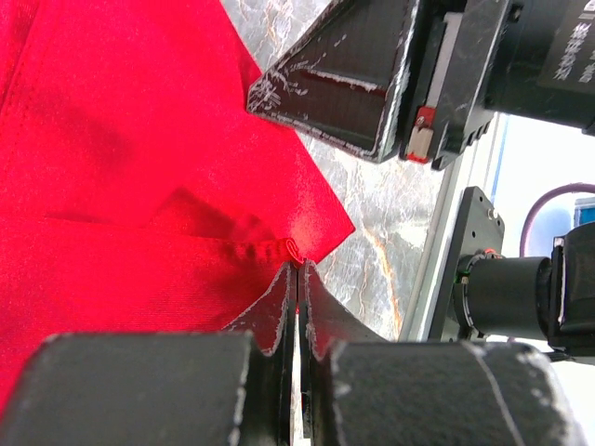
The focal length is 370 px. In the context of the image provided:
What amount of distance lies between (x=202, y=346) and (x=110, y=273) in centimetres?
12.5

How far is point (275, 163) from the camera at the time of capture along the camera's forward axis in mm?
196

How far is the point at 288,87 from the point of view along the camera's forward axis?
6.21 inches

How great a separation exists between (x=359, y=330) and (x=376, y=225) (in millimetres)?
181

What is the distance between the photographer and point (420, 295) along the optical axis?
27.9 cm

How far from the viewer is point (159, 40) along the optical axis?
0.164m

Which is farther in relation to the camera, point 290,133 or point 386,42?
point 290,133

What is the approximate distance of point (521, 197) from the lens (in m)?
0.431

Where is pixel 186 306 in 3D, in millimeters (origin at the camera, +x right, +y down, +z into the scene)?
(-50, 35, 157)

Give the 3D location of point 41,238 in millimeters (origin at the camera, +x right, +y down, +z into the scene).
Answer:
(-93, 5, 128)

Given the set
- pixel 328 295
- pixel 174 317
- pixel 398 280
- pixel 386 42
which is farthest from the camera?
pixel 398 280

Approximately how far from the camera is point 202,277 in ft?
0.528

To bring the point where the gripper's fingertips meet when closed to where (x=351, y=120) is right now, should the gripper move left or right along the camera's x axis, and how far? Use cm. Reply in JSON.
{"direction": "right", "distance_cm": 2.1}

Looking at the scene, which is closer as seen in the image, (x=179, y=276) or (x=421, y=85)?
(x=421, y=85)

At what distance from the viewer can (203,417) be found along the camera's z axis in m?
0.030

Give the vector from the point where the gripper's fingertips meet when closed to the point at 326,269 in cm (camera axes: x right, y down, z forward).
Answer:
(1.6, 0.9, 7.0)

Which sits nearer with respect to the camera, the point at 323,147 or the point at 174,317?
the point at 174,317

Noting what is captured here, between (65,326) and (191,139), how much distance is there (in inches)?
3.63

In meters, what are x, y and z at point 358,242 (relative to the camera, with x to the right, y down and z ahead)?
(0.037, 0.012, 0.240)

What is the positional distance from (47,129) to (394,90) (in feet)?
0.415

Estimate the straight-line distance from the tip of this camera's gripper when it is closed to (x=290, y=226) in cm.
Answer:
5.0

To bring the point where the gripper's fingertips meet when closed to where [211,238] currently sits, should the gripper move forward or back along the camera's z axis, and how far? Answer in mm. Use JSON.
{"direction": "forward", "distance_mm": 19}

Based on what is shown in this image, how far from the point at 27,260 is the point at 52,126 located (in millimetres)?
51

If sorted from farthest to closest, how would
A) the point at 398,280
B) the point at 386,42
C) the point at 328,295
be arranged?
the point at 398,280 → the point at 386,42 → the point at 328,295

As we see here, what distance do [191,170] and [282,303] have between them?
0.315 feet

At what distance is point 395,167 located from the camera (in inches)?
10.85

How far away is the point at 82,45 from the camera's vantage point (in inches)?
5.67
